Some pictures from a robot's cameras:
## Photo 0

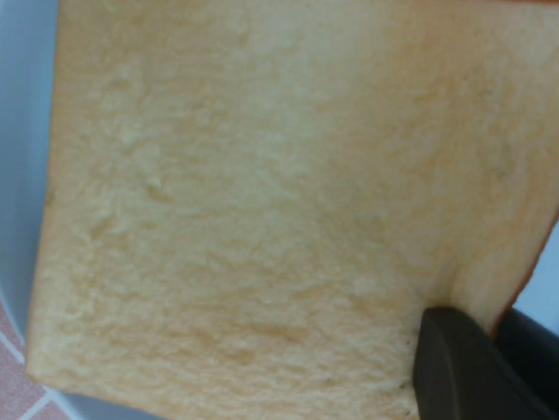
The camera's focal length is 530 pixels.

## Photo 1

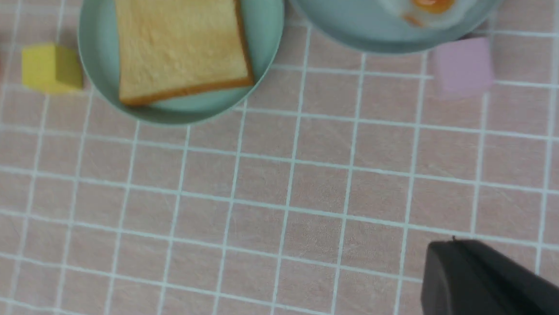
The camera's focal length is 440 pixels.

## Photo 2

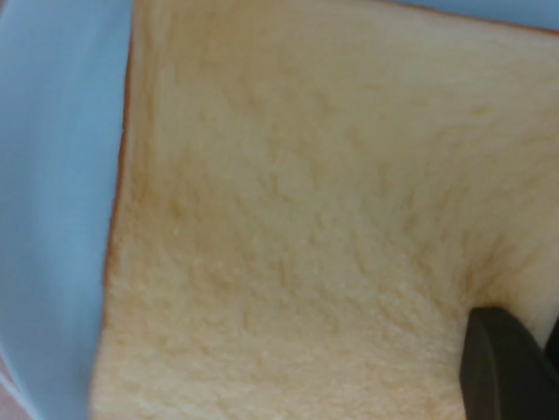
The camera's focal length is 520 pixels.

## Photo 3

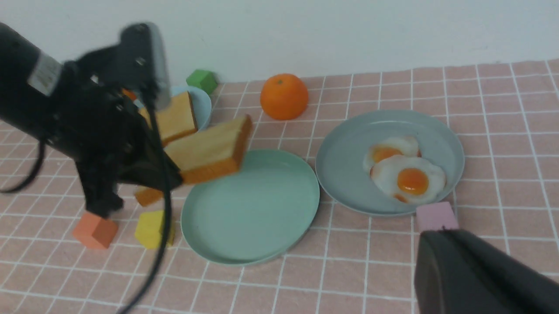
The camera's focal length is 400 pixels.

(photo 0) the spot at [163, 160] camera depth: 11.3 cm
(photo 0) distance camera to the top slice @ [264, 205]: 11.3 cm
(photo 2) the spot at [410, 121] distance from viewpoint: 10.5 cm
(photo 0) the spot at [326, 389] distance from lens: 11.4 cm
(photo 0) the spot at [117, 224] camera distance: 11.5 cm
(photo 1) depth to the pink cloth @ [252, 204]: 36.8 cm
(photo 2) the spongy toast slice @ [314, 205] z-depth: 11.4 cm
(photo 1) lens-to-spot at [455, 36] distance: 34.1 cm
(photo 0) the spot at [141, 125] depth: 11.1 cm
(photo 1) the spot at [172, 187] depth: 38.3 cm
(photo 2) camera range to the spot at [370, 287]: 11.6 cm
